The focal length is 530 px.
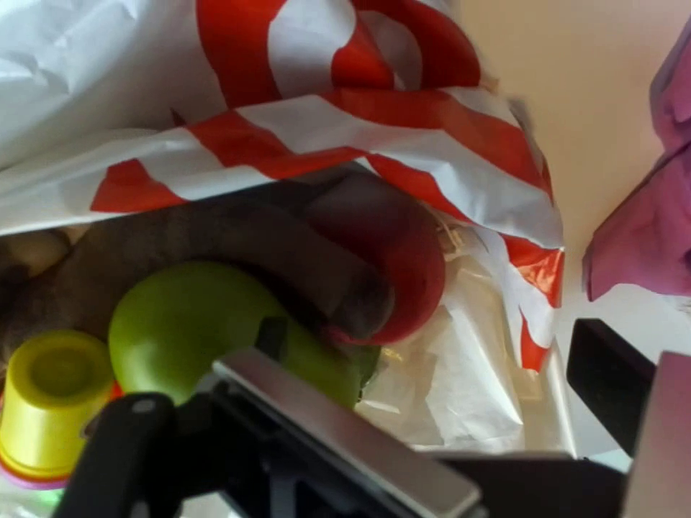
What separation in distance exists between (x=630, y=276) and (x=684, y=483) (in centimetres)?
28.6

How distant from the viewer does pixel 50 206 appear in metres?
0.16

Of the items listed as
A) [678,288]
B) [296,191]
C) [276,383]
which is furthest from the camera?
[678,288]

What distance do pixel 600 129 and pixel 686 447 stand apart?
0.722 ft

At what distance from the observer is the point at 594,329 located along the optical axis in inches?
5.96

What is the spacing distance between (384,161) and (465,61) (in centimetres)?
6.5

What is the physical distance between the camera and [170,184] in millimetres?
154

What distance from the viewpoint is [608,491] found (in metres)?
0.09

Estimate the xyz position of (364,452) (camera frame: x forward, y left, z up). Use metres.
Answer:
(0.086, -0.003, -0.031)

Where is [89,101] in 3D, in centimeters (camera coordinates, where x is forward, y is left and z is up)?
(17.3, 8.5, 5.2)

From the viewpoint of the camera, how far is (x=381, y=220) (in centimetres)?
20.0

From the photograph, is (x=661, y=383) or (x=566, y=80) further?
(x=566, y=80)

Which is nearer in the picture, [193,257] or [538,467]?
[538,467]

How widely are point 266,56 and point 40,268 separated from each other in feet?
0.44

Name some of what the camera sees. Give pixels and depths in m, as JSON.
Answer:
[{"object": "yellow tub", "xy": [55, 389], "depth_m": 0.187}, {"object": "brown plush toy", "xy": [155, 244], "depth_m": 0.192}, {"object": "green apple-like fruit", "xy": [193, 324], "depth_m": 0.168}]

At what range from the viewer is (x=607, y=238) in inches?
12.87

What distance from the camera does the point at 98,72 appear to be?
0.550 feet

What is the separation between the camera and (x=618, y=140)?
0.28m
